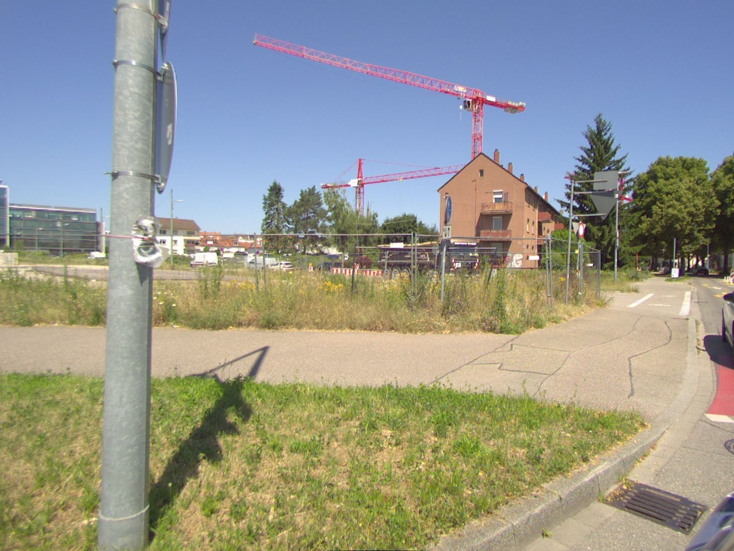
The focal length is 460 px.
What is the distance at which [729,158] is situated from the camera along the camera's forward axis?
6433 centimetres

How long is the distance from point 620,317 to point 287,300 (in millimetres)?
8586

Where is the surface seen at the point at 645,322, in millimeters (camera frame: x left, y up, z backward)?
(-6782, -1093, -10967)

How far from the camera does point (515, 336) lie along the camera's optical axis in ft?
28.9

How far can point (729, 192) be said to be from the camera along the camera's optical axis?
62.0 m

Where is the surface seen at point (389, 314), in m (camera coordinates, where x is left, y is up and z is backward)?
(-0.46, -0.76, -9.26)

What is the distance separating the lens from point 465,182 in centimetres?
5017

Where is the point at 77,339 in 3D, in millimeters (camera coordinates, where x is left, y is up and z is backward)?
(5089, -1074, -8135)

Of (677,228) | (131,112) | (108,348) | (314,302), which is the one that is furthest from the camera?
(677,228)

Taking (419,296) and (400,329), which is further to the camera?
(419,296)

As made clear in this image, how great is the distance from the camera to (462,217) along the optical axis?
50.4 metres

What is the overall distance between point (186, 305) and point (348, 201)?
6461cm

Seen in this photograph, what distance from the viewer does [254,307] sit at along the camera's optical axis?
945 cm

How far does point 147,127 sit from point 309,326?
24.3ft

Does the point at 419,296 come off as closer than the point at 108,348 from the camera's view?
No

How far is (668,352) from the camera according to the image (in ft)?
25.4

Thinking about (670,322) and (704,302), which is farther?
(704,302)

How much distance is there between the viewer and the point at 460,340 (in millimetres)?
8230

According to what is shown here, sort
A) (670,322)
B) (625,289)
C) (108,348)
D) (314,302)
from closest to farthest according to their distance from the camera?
(108,348)
(314,302)
(670,322)
(625,289)

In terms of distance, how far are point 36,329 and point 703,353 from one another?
1238 centimetres

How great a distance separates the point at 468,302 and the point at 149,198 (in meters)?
8.33

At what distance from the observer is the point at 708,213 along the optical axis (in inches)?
2267

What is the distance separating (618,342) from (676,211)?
59453 mm
